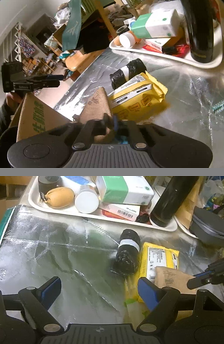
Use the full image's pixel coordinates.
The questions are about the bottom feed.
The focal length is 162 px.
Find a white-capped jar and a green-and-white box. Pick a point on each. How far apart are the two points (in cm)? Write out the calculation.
White-capped jar: at (87, 202), depth: about 34.8 cm
Green-and-white box: at (123, 186), depth: about 36.2 cm
Difference across the image: about 9.3 cm
Depth difference = 36.2 - 34.8 = 1.4 cm
Distance = sqrt(difference across the image^2 + depth difference^2) = sqrt(9.3^2 + 1.4^2) = 9.4 cm
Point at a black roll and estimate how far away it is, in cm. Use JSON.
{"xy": [127, 252], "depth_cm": 29.7}
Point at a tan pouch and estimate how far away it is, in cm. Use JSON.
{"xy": [59, 197], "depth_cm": 34.6}
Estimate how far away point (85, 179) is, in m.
0.42
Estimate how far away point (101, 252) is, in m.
0.33
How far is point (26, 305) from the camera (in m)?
0.07
